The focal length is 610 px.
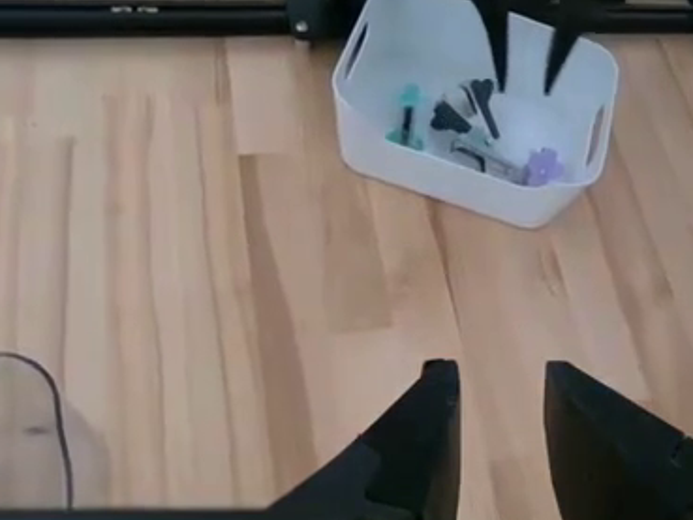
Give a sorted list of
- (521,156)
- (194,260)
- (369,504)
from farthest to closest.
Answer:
(521,156)
(194,260)
(369,504)

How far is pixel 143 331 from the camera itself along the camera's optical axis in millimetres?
422

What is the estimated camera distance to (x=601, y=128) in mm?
433

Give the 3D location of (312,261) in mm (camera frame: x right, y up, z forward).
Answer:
(-22, -2, 451)

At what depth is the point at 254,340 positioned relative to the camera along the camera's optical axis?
0.42 metres

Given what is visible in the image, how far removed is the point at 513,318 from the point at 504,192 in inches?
3.69

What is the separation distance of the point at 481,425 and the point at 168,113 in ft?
1.09

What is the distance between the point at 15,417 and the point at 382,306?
0.766 ft

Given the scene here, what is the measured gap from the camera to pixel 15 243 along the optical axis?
1.458 ft

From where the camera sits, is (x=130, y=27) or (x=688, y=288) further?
(x=130, y=27)

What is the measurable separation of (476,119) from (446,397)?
43.9cm

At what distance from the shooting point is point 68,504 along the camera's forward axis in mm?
374

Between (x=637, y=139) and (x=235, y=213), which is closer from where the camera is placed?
(x=235, y=213)

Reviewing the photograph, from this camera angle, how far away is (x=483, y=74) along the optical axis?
49.3cm

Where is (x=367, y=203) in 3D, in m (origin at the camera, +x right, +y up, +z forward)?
(0.018, 0.043, 0.475)

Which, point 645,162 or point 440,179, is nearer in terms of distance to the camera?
point 440,179

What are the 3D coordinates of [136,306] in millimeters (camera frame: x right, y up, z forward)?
(-136, -32, 429)

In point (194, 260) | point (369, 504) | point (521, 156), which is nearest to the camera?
point (369, 504)

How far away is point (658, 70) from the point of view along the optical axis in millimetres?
563

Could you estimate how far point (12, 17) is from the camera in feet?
1.67

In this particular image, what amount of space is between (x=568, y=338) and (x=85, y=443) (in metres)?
0.33

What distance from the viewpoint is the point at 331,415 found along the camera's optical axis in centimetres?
40.3

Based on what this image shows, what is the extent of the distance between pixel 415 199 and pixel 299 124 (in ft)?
0.36
